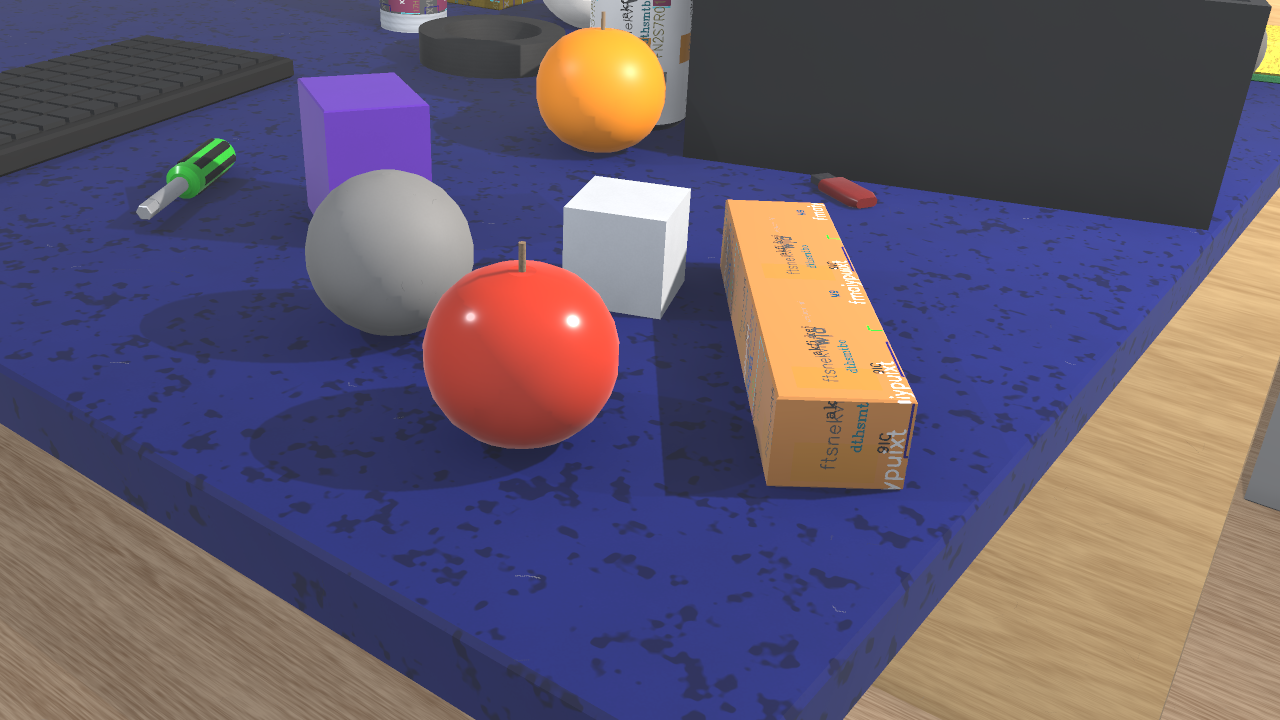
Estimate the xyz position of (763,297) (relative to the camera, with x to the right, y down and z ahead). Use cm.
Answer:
(4.7, -2.4, 45.4)

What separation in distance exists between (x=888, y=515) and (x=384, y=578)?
16.2cm

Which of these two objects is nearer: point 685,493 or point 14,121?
point 685,493

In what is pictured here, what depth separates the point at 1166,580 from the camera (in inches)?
52.15

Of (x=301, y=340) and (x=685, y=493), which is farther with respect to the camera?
(x=301, y=340)

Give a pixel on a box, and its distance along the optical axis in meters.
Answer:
(812, 352), 0.413 meters

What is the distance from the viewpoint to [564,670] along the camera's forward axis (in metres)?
0.315

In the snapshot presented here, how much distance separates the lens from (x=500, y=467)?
0.402 m

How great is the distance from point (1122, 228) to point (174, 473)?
0.501 metres

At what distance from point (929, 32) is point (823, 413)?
0.343 m

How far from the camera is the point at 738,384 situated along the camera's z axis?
464mm

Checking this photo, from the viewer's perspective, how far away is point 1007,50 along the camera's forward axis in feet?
2.103

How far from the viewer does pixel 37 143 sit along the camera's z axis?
64.8cm

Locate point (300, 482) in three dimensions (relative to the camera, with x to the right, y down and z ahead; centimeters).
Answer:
(-11.1, 4.0, 38.8)

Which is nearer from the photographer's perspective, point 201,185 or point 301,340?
point 301,340

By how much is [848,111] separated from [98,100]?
448 mm

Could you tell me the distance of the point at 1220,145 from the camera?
2.065ft

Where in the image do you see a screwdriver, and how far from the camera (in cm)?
(191, 175), 60.7 cm

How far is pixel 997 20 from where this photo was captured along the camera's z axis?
0.636 meters
